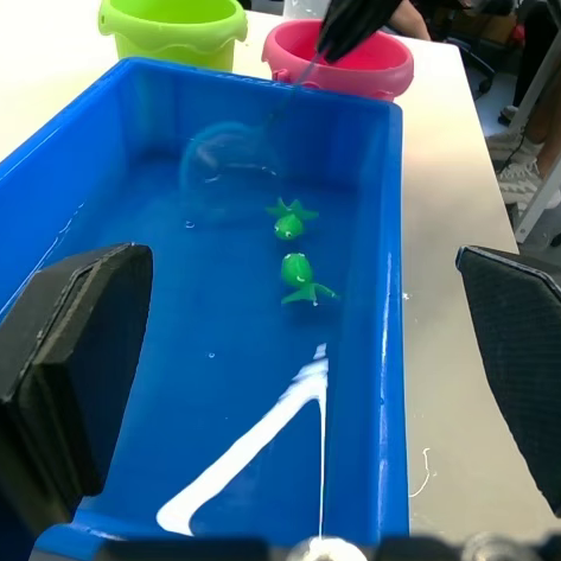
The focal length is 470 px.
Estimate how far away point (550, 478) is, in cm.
6.9
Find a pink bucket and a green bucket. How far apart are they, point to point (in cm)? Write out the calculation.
Pink bucket: at (384, 77), depth ≈ 30.5 cm
Green bucket: at (192, 32), depth ≈ 33.4 cm
Gap in the image plane ≈ 14.0 cm
Depth gap = 33.4 - 30.5 = 2.9 cm
Straight-line distance = √(gap in the image plane² + depth gap²) = √(14.0² + 2.9²) = 14.3 cm
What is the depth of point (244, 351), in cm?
23.3
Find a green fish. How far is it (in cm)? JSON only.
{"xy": [289, 216], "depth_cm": 30.0}
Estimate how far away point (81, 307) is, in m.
0.06
